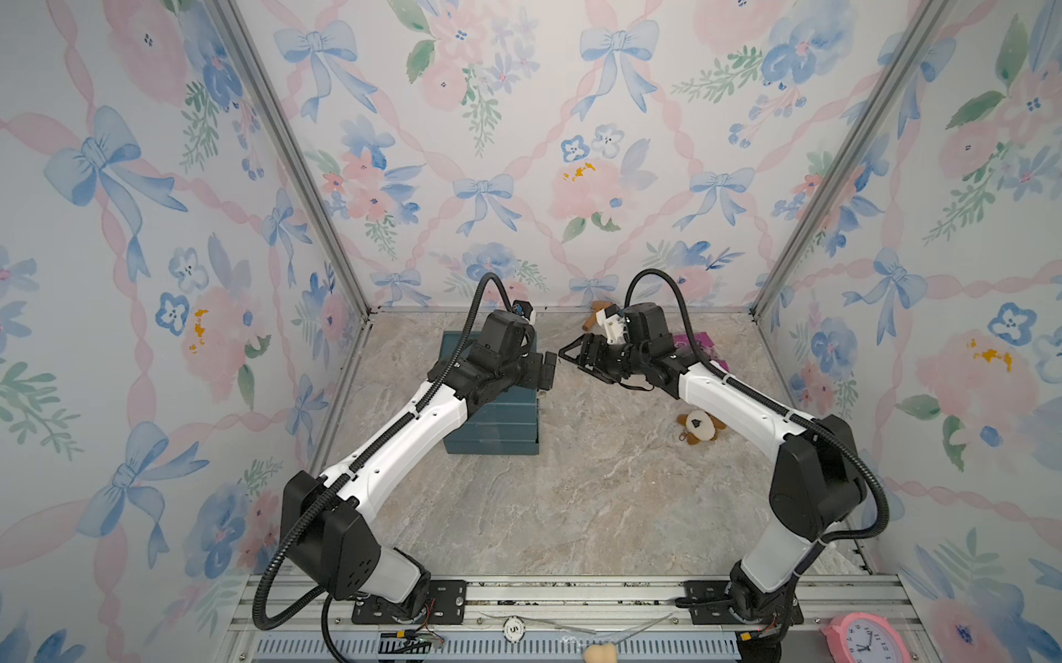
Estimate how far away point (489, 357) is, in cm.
59.4
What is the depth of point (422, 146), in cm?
91.2
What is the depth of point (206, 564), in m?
0.678
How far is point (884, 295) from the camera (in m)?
0.821
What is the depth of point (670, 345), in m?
0.701
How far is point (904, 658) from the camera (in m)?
0.677
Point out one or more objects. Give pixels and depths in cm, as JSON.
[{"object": "pink alarm clock", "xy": [854, 637], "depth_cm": 70.6}]
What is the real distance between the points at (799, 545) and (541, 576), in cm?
46.0
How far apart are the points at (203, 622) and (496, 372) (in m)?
0.647
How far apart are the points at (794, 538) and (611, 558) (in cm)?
37.5
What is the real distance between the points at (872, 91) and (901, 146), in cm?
12.8
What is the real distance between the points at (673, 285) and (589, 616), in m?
0.606
